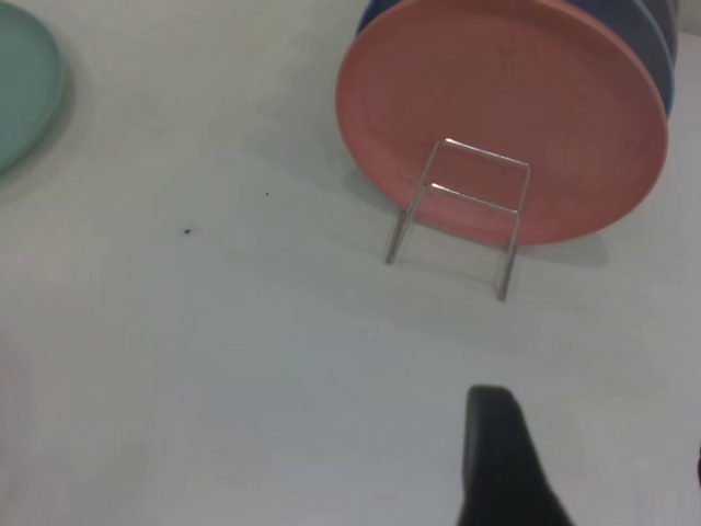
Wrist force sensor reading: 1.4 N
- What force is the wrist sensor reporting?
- 1.4 N
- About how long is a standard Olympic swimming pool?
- An Olympic swimming pool is 50 metres long.
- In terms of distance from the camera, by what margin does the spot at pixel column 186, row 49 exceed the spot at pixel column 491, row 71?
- 18.5 cm.
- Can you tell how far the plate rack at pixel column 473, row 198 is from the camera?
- 47.5 cm.
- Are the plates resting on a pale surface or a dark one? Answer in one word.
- Pale
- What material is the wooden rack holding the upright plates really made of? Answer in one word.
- Metal
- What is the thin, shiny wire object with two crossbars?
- It is a rack that holds plates upright.
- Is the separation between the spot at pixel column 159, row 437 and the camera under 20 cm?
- No.
